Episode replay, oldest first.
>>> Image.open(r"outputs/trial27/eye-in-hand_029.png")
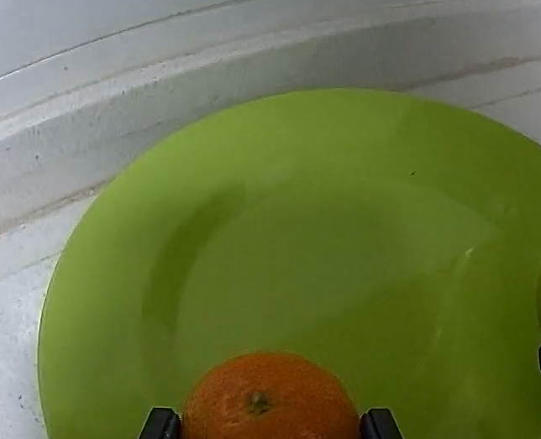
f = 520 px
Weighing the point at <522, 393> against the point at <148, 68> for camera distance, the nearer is the point at <522, 393>.
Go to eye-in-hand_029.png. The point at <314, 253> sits 0.19 metres from the camera.
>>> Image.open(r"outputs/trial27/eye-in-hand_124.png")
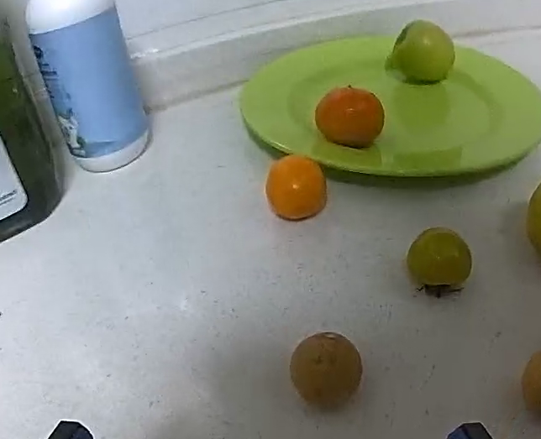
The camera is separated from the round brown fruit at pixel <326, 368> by 0.18 metres.
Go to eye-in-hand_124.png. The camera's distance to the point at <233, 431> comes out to 0.19 metres.
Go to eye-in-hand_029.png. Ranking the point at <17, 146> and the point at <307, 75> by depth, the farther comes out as the point at <307, 75>.
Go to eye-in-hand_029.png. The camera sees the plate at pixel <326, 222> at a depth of 0.20 metres.
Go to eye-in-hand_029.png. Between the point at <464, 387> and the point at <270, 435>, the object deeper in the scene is the point at <464, 387>.
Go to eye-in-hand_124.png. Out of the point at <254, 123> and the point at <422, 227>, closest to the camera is the point at <422, 227>.
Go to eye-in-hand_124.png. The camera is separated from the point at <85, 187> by 0.34 metres.
